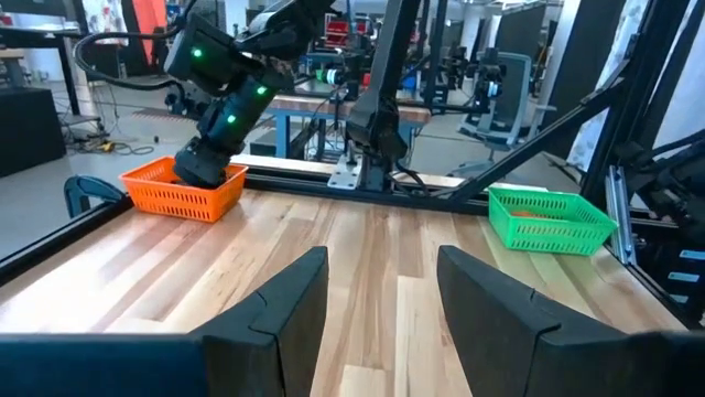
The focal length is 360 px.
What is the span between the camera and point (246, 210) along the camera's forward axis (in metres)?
0.57

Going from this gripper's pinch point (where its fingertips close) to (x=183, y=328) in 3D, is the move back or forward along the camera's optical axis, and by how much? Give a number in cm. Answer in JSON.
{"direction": "forward", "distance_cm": 22.4}

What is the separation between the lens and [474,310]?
0.266 ft

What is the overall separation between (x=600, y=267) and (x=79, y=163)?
3.66 metres

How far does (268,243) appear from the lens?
0.48m

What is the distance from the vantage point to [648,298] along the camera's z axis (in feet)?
1.41

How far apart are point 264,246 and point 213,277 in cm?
8.4

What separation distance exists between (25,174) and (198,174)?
317.9 centimetres

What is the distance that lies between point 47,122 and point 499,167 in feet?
11.96

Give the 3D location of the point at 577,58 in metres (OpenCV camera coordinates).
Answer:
(2.060, -1.315, 3.263)

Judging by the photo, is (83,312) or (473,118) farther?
(473,118)

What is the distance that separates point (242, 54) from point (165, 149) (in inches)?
137.21

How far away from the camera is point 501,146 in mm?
2925

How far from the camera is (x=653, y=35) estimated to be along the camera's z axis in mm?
474

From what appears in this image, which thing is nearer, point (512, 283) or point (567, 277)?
point (512, 283)

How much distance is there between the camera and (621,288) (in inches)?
17.47

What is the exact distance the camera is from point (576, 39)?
3.22 meters

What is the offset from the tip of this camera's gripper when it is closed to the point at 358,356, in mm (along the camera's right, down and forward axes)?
(-7, 120, 209)

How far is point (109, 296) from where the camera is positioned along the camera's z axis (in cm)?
36.4

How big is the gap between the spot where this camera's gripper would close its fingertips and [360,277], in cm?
32.5

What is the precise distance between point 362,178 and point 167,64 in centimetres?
34.2

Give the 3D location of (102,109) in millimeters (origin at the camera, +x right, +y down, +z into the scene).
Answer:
(-3268, -1191, 4585)

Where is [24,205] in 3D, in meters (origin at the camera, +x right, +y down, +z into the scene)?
(-2.113, 0.026, 2.261)

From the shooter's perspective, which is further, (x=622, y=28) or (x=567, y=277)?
(x=622, y=28)

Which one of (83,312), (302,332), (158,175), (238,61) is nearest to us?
(302,332)

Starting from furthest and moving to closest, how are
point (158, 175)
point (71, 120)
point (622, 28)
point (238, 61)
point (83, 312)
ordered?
point (71, 120), point (622, 28), point (158, 175), point (238, 61), point (83, 312)

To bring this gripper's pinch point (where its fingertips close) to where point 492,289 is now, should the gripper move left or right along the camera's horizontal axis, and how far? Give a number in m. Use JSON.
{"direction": "right", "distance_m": 0.019}
